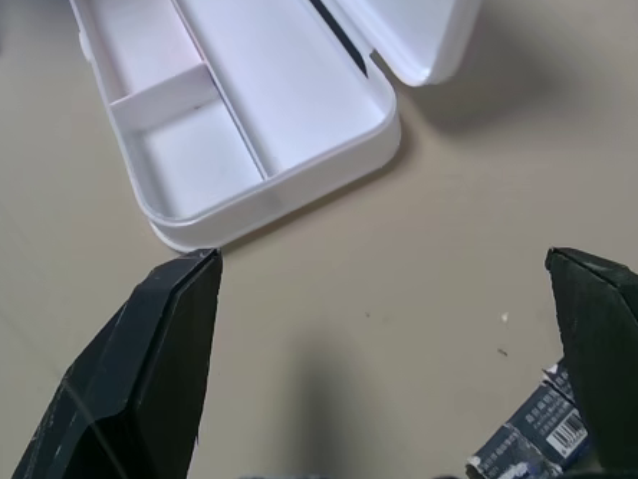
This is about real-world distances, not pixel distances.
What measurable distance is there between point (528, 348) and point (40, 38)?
0.234 metres

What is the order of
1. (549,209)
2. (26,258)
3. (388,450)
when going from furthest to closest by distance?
(26,258) → (549,209) → (388,450)

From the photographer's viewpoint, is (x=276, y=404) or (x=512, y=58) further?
(x=512, y=58)

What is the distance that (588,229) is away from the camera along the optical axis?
156 mm

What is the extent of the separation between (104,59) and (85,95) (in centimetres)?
1.6

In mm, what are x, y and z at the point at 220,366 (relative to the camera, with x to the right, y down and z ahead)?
(-27, 35, 156)

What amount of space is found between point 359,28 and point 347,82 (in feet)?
0.063

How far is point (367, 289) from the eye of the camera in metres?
0.160

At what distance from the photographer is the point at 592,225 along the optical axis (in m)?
0.156

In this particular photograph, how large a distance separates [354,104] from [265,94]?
33mm

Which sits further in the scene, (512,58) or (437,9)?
(512,58)

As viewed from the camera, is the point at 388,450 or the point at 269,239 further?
the point at 269,239

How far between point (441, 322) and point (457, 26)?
7.9 cm

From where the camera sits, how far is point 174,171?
7.50 inches

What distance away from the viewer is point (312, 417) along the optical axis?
14.5 cm

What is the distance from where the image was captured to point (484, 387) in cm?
14.0

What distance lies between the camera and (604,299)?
9.7 cm

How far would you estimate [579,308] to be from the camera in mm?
105

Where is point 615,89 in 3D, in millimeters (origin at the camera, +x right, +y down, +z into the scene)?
(96, -48, 178)

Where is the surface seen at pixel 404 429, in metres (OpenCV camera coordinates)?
(0.021, 0.047, 0.139)

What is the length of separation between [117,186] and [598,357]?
15.9 cm

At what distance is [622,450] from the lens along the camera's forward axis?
8.7cm

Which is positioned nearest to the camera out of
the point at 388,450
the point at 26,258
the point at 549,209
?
the point at 388,450
